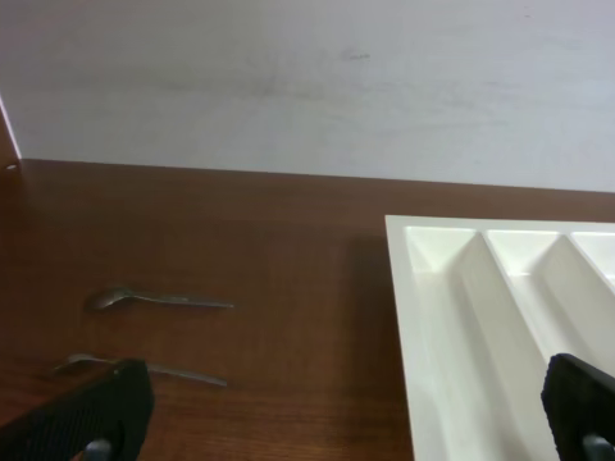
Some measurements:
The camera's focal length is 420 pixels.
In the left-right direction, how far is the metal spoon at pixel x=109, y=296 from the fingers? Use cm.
21.8 centimeters to the left.

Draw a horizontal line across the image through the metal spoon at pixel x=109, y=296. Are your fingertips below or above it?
Below.

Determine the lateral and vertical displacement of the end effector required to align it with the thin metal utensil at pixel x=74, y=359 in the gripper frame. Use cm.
20.7 centimeters to the left and 15.0 centimeters down.

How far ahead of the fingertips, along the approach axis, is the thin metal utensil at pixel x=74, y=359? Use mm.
Roughly 164 millimeters.

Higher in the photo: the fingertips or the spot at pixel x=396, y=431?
The fingertips.

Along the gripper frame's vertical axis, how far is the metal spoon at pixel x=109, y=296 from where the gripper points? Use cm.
14.5 centimeters down.

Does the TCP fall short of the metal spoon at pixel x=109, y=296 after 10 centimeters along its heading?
Yep.

